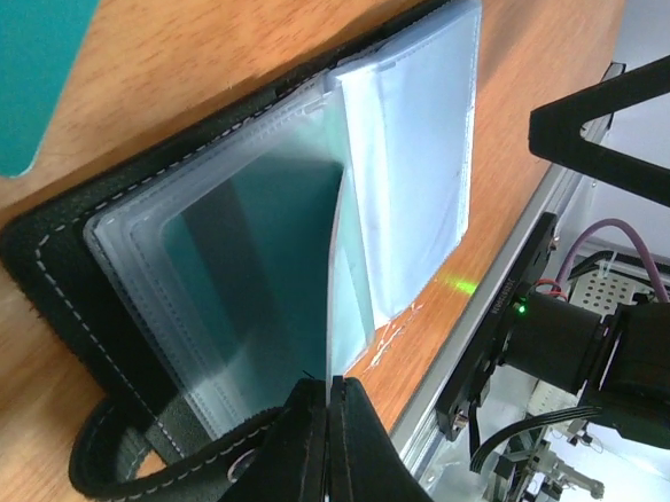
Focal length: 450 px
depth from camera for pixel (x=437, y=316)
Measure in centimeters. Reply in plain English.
In this image, the depth of pixel (x=437, y=316) is roughly 24.9 centimeters.
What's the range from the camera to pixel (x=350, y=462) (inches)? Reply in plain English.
Looking through the camera, pixel (x=350, y=462) is about 2.4 inches away.
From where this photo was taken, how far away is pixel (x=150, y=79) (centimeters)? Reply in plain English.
From the viewpoint of this photo, pixel (x=150, y=79) is 7.5 centimeters away.
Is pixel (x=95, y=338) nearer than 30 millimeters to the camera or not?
no
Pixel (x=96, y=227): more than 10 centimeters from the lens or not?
no
